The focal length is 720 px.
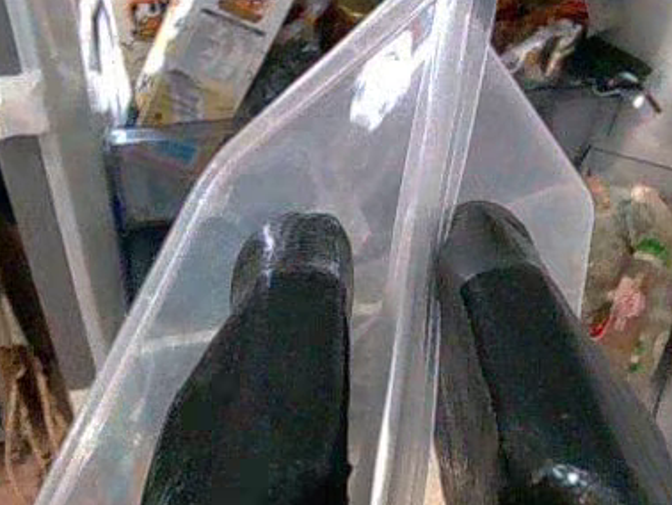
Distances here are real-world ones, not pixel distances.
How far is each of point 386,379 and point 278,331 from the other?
0.03 metres

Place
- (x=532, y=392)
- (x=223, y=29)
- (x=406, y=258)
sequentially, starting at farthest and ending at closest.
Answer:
(x=223, y=29), (x=406, y=258), (x=532, y=392)

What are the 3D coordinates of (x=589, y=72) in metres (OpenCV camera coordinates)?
(0.232, -0.166, 0.649)

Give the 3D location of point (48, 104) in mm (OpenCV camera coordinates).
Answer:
(-157, -81, 383)

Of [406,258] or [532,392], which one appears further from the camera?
[406,258]

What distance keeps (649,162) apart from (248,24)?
1.283 feet

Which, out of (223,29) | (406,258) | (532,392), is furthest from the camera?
(223,29)

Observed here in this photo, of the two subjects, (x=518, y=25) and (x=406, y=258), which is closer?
(x=406, y=258)

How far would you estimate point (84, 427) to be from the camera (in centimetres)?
18.3

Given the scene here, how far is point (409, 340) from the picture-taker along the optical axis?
90 millimetres

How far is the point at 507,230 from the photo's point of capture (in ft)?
0.29

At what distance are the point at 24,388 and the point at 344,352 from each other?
2.721 feet

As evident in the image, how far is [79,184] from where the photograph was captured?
0.46 meters

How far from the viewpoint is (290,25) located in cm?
56.3

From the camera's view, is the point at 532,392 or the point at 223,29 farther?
the point at 223,29

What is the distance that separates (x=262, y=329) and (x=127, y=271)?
562 mm

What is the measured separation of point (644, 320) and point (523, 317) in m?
0.57

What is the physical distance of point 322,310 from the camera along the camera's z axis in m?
0.07

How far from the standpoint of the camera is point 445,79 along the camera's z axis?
10.6 cm

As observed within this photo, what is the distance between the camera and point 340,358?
7.0 cm

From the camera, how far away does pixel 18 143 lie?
393mm

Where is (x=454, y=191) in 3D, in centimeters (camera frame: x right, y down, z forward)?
(1.6, -0.8, 9.8)

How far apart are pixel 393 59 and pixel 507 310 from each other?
8.1 centimetres
